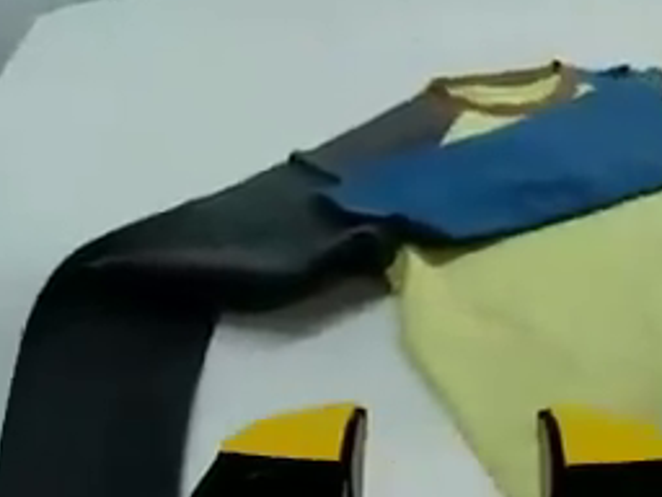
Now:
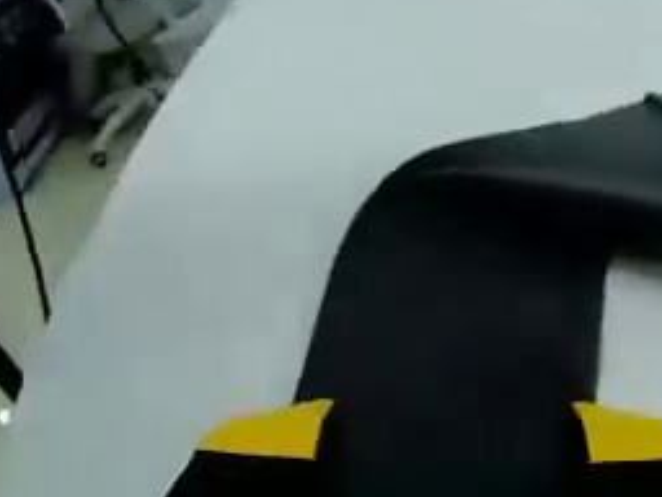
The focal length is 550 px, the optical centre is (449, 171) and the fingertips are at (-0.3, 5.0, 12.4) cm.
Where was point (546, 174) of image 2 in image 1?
[169, 252]
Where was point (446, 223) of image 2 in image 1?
[94, 311]
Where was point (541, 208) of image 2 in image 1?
[160, 284]
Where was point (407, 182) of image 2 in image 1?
[68, 276]
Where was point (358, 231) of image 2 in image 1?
[31, 329]
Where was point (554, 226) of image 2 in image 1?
[172, 298]
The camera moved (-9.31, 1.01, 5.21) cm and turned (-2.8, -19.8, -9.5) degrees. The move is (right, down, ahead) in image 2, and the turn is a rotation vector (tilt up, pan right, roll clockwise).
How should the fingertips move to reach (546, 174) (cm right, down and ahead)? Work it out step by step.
Same point in image 1: (169, 252)
Lens distortion: too large to triangulate
Depth ≈ 22.8 cm
Right of the camera = (x − centre x) × depth / focal length = (546 − 449) × 22.8 / 550 = 4.0 cm
Down from the camera = (y − centre y) × depth / focal length = (174 − 171) × 22.8 / 550 = 0.1 cm
Offset = (right, down, depth) − fingertips = (4.0, 0.1, 22.8) − (-0.3, 5.0, 12.4) = (4.3, -4.9, 10.4) cm
Is that point where the fingertips would close? no
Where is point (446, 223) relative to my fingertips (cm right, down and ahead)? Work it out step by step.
Same point in image 1: (94, 311)
Lens distortion: too large to triangulate
Depth ≈ 21.7 cm
Right of the camera = (x − centre x) × depth / focal length = (446 − 449) × 21.7 / 550 = -0.1 cm
Down from the camera = (y − centre y) × depth / focal length = (223 − 171) × 21.7 / 550 = 2.1 cm
Offset = (right, down, depth) − fingertips = (-0.1, 2.1, 21.7) − (-0.3, 5.0, 12.4) = (0.2, -2.9, 9.3) cm
Is that point where the fingertips would close? no
